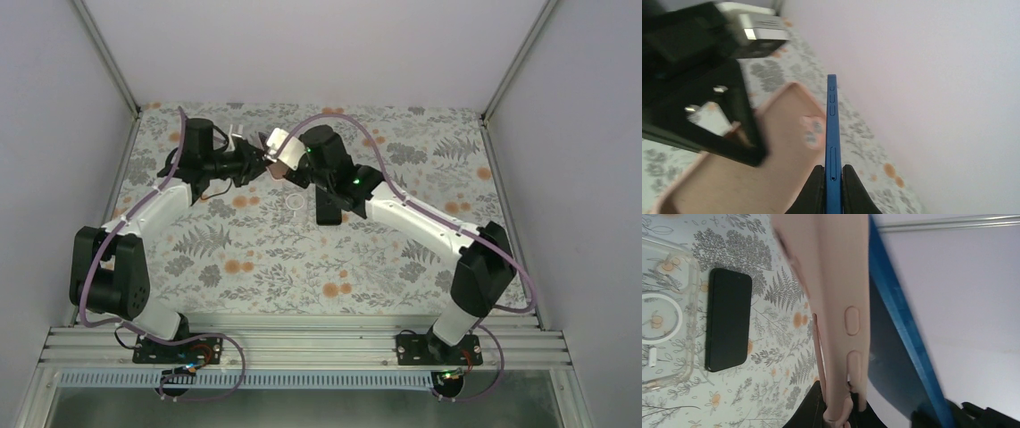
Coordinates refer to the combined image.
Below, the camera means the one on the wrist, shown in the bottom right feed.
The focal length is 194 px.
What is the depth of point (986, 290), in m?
0.652
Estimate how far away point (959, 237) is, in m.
0.674
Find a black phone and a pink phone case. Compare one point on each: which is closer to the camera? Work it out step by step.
Black phone: at (728, 318), depth ≈ 28.5 cm
Pink phone case: at (834, 303), depth ≈ 4.8 cm
Comparison: 4.8 < 28.5
Closer to the camera: pink phone case
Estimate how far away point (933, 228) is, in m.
0.693
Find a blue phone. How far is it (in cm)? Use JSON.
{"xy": [896, 326], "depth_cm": 5.7}
